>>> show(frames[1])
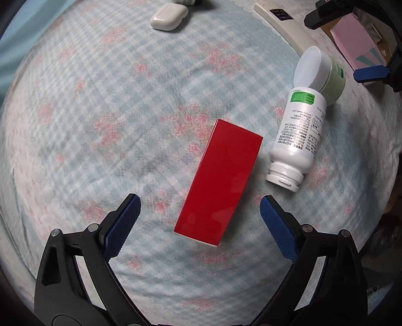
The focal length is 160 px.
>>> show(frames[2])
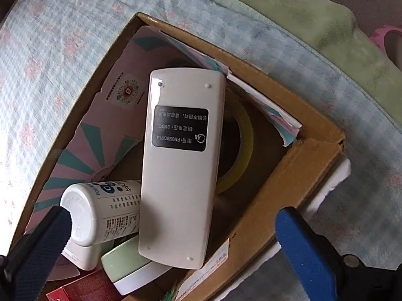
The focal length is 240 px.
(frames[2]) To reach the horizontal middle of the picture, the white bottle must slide right.
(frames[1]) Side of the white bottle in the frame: right.
